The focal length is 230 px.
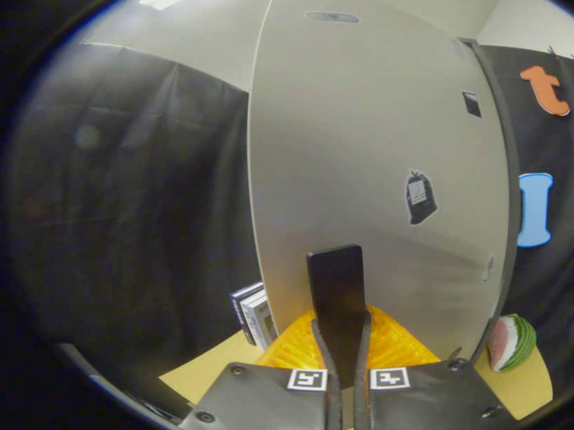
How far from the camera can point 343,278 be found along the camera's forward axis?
0.403 feet

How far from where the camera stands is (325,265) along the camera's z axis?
0.122 metres

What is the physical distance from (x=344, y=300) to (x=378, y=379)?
6.6 cm

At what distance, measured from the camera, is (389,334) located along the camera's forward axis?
9.5 centimetres

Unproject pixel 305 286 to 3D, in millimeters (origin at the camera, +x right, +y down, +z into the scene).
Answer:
(10, 51, 137)

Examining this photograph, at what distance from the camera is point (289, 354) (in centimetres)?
9.0

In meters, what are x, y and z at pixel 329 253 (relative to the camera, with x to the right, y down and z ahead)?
(0.023, 0.024, 0.124)

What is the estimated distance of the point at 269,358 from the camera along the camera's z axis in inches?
3.41

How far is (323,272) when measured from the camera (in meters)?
0.122

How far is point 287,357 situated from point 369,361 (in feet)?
0.123

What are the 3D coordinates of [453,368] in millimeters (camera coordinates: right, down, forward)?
(55, 68, 49)

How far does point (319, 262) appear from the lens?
122 millimetres

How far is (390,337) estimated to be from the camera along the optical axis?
0.092 m

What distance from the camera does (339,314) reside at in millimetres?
121
